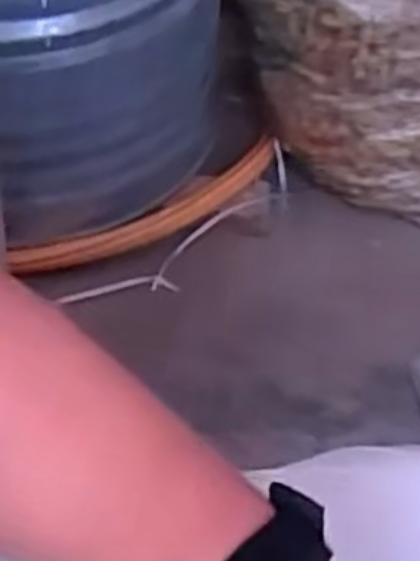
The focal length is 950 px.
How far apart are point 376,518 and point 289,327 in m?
0.745

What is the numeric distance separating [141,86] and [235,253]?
259mm

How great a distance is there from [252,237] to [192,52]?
26.0cm

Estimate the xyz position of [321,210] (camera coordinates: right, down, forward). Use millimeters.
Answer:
(155, -97, 1323)

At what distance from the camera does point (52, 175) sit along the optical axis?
1.163 meters

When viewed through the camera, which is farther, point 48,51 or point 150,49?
point 150,49

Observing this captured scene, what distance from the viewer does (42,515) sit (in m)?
0.306

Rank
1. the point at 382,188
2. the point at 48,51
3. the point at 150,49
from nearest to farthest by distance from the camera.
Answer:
the point at 48,51, the point at 150,49, the point at 382,188

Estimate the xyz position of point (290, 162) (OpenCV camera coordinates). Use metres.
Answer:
(0.117, -0.172, 1.379)

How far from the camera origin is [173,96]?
4.052 feet

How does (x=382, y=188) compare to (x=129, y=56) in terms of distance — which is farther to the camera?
(x=382, y=188)

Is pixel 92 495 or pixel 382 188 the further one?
pixel 382 188

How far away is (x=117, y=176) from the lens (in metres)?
1.228

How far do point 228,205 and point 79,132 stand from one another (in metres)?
0.254

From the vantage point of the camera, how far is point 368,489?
1.516ft

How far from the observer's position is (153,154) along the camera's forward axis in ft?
4.123

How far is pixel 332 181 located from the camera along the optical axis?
4.365ft

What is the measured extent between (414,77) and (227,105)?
1.629 ft

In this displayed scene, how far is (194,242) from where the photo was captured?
128.0cm

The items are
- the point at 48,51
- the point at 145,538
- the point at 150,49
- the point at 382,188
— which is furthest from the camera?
the point at 382,188

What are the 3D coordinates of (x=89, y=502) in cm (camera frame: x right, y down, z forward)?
(-3.7, 6.7, 30.3)

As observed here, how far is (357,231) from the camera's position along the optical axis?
1.299m

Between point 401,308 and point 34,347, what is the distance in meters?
0.921
